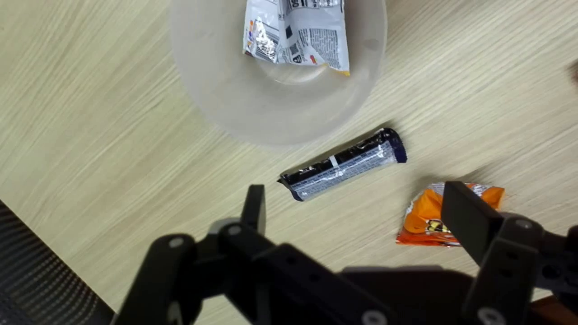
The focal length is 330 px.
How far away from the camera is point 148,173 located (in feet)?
1.63

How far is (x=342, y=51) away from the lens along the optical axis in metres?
0.33

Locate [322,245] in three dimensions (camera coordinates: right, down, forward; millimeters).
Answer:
(43, 123, 468)

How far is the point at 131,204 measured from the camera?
528 millimetres

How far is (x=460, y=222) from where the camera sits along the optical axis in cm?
14.3

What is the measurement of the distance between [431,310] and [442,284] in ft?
0.04

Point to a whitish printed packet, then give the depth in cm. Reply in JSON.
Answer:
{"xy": [307, 41], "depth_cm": 34.8}

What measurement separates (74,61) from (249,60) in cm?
25.5

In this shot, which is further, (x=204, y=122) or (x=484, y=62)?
(x=204, y=122)

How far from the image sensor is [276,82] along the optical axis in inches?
15.52

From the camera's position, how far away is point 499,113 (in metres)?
0.35

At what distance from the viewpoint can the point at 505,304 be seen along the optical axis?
7.1cm

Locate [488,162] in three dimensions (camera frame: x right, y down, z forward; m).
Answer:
(0.221, 0.004, 0.370)

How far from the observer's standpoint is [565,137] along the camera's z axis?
1.122 ft

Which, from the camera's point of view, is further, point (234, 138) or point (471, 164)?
point (234, 138)

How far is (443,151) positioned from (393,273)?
1.060 feet

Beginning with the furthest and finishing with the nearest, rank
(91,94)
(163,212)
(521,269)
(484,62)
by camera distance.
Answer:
(163,212), (91,94), (484,62), (521,269)

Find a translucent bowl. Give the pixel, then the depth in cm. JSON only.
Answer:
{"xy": [270, 112], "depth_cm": 38.0}

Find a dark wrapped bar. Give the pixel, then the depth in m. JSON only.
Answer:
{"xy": [346, 166], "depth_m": 0.390}

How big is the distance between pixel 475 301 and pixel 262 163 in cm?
37.9

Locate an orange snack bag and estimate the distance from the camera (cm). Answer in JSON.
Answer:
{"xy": [421, 219], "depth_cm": 36.6}

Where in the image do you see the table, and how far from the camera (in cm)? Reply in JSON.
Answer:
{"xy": [135, 135], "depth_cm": 47.5}
